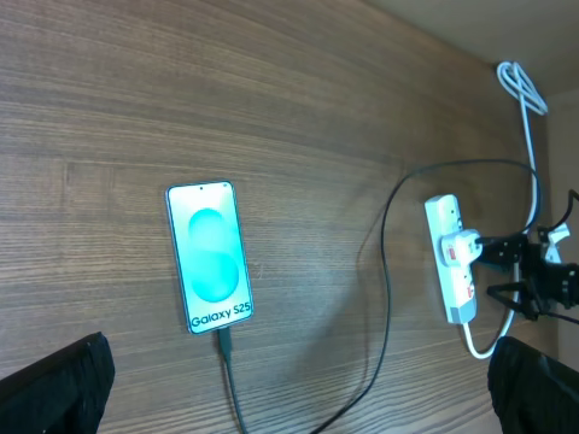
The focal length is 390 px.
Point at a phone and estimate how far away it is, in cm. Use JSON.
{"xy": [208, 245], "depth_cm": 38.5}
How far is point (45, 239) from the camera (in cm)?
31.2
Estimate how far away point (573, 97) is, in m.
0.842
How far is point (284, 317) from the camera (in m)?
0.440
